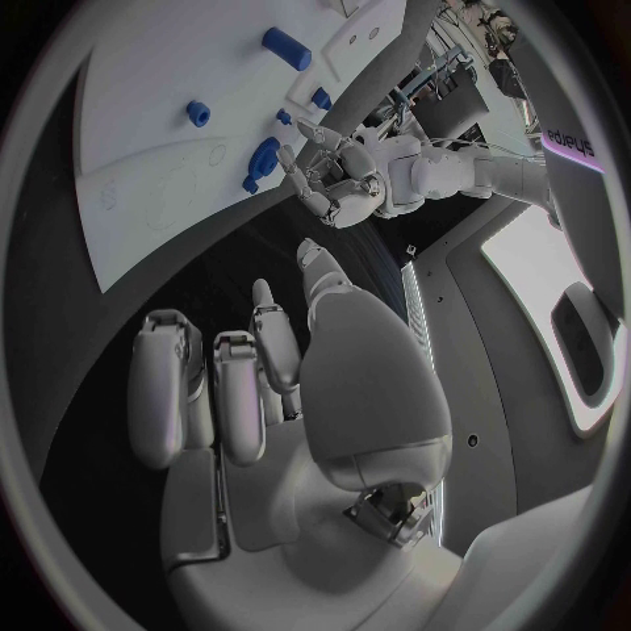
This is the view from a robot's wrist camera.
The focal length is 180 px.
What's the depth to the gear at column 259, row 163 in m? Reply in plain English. -> Roughly 0.22 m from the viewpoint.
What's the camera's distance to the spot at column 469, row 339 in m? Reply in plain English. -> It's about 1.33 m away.
What's the camera depth reading for the spot at column 454, row 395 in m? Reply in plain English. -> It's roughly 1.21 m from the lens.
Depth ordering question: the spot at column 455, row 400 in front of the spot at column 446, row 309 relative to the camera? (Y/N) -> Y
Say how far the spot at column 459, row 345 is from the gear at column 259, row 163. Give it in m. Reply in plain English. -> I'd say 2.00 m.
I need to know which is nearer the camera, the spot at column 171, row 222 or the spot at column 466, row 271. Reply in plain English. -> The spot at column 171, row 222, it seems.
Measure how far the spot at column 455, row 400 and the spot at column 454, row 395 are from each other. Give it in m. Reply in plain English. -> I'd say 0.04 m.
